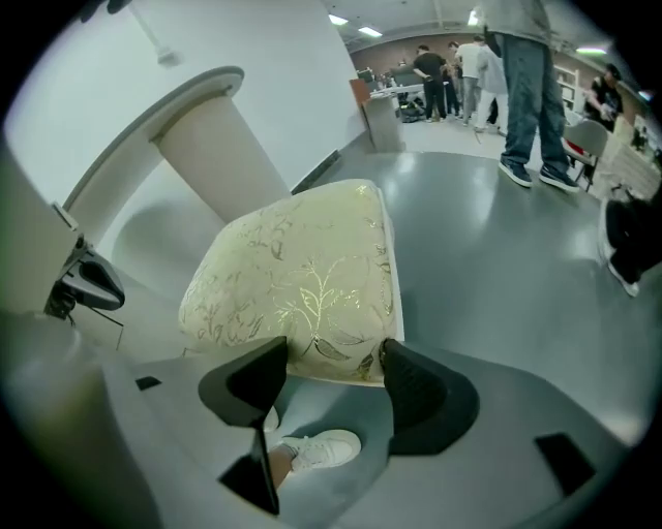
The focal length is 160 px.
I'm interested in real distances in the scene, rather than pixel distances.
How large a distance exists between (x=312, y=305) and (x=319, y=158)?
63.59 inches

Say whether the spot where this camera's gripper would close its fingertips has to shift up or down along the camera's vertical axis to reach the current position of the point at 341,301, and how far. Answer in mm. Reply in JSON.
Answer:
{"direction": "up", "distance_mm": 32}

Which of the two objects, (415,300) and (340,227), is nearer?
(340,227)

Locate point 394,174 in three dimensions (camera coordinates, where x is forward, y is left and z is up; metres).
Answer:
(0.899, -0.426, 0.633)

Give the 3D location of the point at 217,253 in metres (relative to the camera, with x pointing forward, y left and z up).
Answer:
(0.173, 0.139, 0.021)

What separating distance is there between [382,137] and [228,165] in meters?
2.075

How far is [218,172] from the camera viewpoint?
392 millimetres

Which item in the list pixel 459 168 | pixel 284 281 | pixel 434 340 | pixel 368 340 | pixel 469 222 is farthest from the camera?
pixel 459 168

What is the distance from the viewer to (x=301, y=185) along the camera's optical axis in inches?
48.23

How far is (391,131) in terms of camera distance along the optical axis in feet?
4.910

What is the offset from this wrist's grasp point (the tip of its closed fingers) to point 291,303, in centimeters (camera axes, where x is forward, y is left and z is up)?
(0.8, 2.1, 2.9)

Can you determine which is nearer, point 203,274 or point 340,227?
point 340,227

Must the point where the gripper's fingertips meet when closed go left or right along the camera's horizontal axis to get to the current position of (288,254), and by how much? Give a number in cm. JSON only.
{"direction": "left", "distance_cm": 2.8}

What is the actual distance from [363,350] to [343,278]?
5.0 cm

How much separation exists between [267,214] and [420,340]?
0.475 metres

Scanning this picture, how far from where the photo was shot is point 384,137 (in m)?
1.598

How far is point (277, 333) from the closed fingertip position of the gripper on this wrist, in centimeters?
3.2

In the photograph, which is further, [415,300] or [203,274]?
[415,300]

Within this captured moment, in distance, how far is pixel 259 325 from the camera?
0.117m

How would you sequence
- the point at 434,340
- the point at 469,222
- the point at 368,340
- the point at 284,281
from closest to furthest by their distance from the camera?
1. the point at 368,340
2. the point at 284,281
3. the point at 434,340
4. the point at 469,222

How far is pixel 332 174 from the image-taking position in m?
1.236

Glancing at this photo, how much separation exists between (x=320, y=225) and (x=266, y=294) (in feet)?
0.245

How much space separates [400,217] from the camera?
671mm

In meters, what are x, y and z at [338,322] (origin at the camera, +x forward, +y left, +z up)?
(0.100, -0.006, -0.034)

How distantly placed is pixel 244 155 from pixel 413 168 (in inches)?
38.85

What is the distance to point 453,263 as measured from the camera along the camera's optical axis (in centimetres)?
46.3

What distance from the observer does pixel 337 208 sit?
0.453ft
